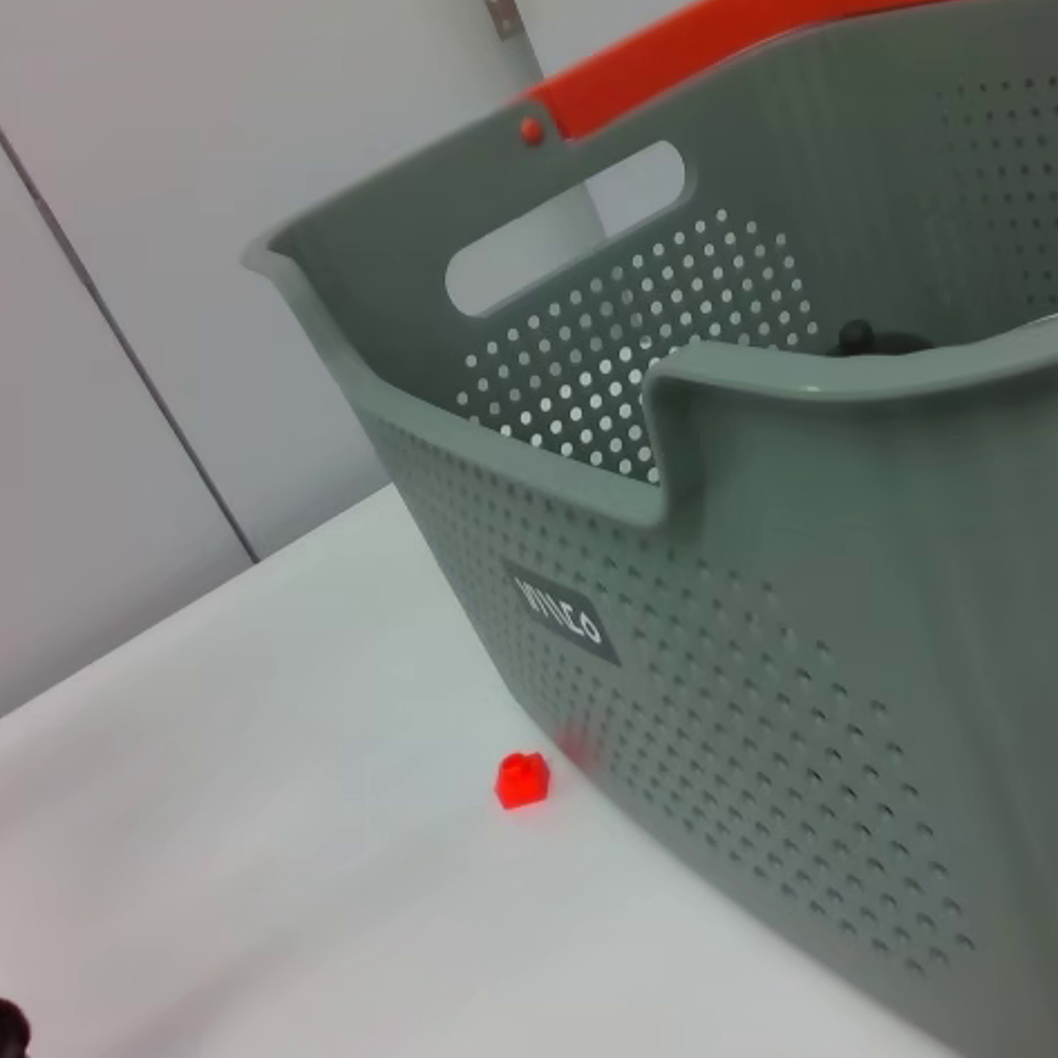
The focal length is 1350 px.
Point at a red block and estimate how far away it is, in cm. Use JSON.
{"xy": [520, 781], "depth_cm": 44.8}
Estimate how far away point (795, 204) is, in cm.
54.5
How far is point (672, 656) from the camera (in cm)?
29.8
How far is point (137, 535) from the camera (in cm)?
70.6
